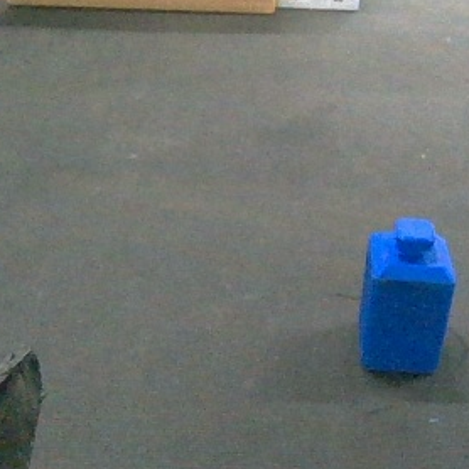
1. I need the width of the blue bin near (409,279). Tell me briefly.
Close to 0.048 m.
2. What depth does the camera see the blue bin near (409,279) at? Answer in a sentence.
It's about 0.371 m away.
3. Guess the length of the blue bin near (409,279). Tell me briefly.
close to 0.093 m
